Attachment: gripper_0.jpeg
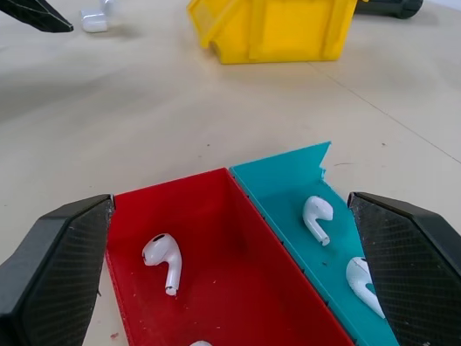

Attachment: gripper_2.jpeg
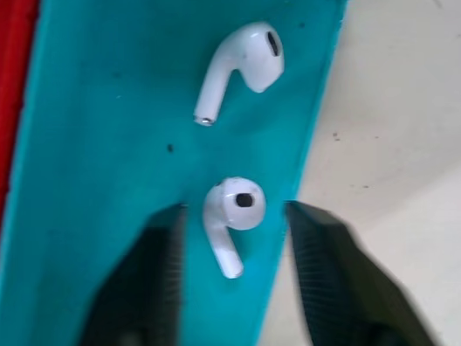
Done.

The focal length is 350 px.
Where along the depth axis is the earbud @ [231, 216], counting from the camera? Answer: Approx. 0.105 m
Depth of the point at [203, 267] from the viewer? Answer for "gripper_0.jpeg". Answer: Approx. 0.189 m
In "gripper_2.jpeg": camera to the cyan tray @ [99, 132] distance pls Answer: Approx. 0.093 m
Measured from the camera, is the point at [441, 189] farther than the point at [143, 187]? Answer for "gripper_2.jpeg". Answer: Yes
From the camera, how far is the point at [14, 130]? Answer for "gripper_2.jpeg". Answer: Approx. 0.069 m
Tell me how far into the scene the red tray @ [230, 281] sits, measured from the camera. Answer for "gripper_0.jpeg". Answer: Approx. 0.183 m
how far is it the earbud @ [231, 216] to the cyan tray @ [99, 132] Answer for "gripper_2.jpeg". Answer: Approx. 0.045 m
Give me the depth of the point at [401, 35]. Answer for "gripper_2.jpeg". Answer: Approx. 0.121 m
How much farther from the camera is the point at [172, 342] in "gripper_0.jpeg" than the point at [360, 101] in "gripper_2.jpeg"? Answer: 0.035 m
